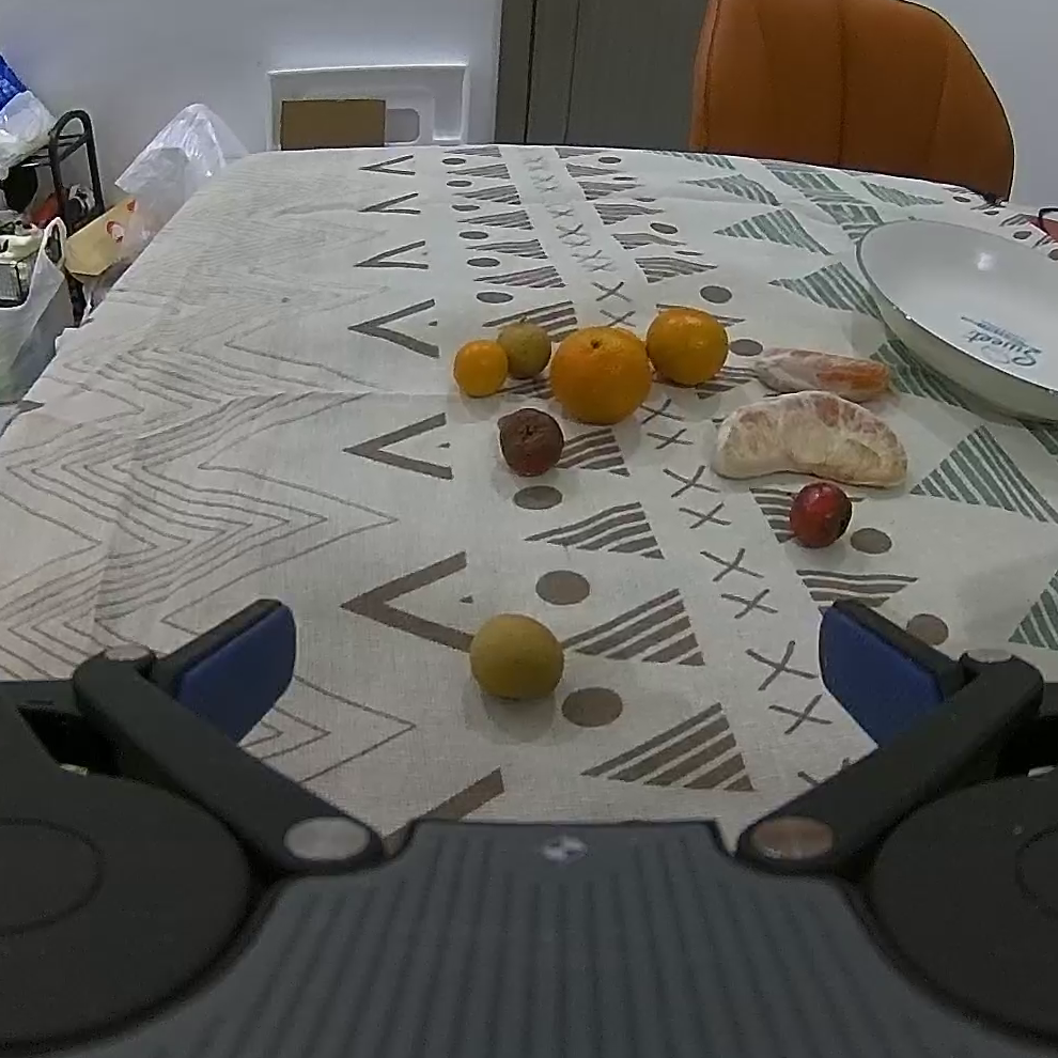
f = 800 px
Looking from the camera, on which side of the yellow-green fruit at (512, 656) would you fail to find the red fruit at (821, 512), left or right? -> left
For a person standing opposite the camera and facing it, which side of the red fruit at (821, 512) is the yellow-green fruit at (512, 656) on from their point of view, right or left? -> right
